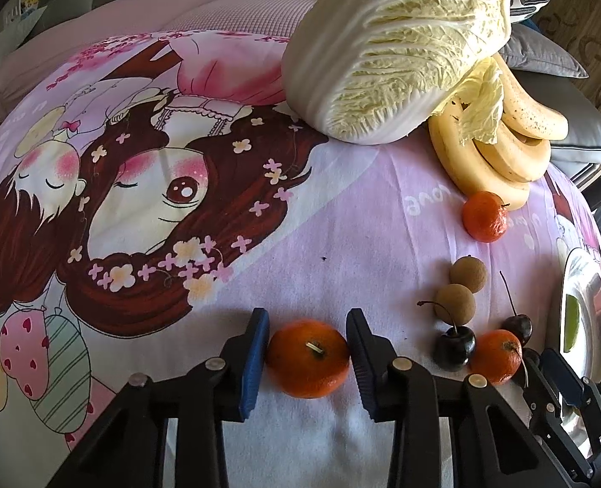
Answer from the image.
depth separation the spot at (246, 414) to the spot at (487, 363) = 4.9 centimetres
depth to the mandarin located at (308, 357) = 9.6 centimetres
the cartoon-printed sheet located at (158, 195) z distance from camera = 13.9 centimetres
